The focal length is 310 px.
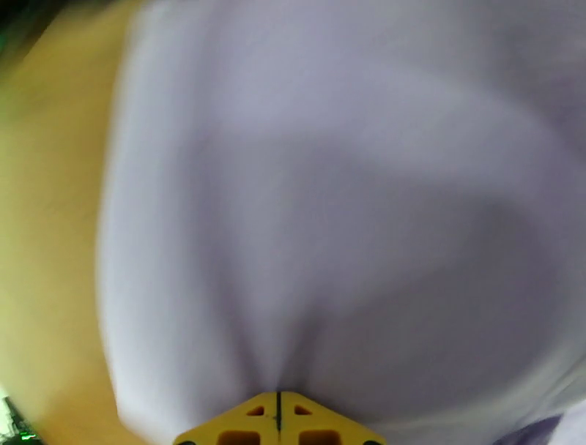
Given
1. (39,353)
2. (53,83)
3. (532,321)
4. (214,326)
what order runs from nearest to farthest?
(532,321), (214,326), (53,83), (39,353)

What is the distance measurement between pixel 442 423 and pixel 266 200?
89 mm

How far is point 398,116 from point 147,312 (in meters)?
0.106

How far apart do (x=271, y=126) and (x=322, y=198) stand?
0.96 inches

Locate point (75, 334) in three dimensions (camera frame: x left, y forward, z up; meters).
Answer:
(0.115, 0.132, -0.050)

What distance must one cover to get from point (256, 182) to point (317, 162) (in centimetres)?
1.8

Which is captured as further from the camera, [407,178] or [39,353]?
[39,353]

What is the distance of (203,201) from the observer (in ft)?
0.299

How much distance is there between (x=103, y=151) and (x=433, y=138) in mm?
122

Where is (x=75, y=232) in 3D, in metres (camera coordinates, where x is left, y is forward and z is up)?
(0.100, 0.120, 0.005)

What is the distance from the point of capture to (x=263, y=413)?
2.94 inches

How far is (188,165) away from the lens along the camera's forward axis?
0.093 m

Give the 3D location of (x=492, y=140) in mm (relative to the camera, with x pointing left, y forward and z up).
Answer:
(-54, 64, 27)

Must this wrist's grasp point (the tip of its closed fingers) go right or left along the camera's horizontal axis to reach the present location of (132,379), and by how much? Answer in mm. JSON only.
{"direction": "left", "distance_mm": 73}

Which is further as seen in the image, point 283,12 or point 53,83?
point 53,83

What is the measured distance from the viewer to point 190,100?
0.092 meters

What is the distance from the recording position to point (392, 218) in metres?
0.077

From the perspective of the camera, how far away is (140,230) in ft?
0.342

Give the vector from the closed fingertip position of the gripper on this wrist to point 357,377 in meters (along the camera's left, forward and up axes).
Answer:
(-0.019, -0.007, 0.010)

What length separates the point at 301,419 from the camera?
0.234 feet

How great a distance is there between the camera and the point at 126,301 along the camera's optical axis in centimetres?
11.0

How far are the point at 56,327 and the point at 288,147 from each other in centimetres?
16.8

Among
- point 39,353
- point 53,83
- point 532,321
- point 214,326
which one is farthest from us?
point 39,353

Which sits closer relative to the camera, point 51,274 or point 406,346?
point 406,346

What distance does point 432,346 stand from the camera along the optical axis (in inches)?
2.99

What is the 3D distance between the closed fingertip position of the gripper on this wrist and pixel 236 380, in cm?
2.0

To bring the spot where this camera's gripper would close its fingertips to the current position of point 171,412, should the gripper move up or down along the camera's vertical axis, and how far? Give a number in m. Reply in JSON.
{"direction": "down", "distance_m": 0.024}
